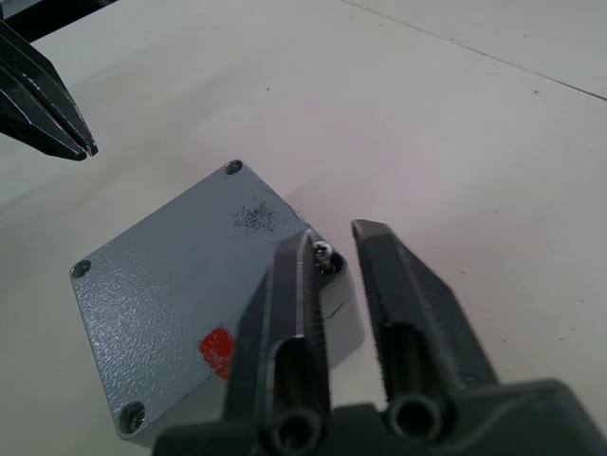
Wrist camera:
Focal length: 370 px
**Question:** What depth does the camera see the spot at pixel column 183, row 140 at? Round it. Say it as you would aloud.
**Answer:** twenty-seven centimetres

**Question:** The spot at pixel column 477, row 351 — depth? Round it. Say it as you would aloud.
**Answer:** six centimetres

**Question:** Depth of the spot at pixel column 603, row 423 minus depth of the spot at pixel column 380, row 272? Round it. Say it as you would aloud.
**Answer:** five centimetres

**Question:** Does the camera see the spot at pixel column 295, row 259 from a shorter distance than the spot at pixel column 179, row 293?
**Answer:** yes

**Question:** Is the gap between the camera and the spot at pixel column 214, row 427 smaller than 10 centimetres?
**Answer:** yes

**Question:** Report the point-to-point distance between the spot at pixel column 295, row 259 and the spot at pixel column 380, row 272. Round it. Say it as you would aloud.
**Answer:** two centimetres

**Question:** Work out how far the spot at pixel column 477, row 351 is from the spot at pixel column 214, row 427. Round it. Say it as you would aloud.
**Answer:** five centimetres

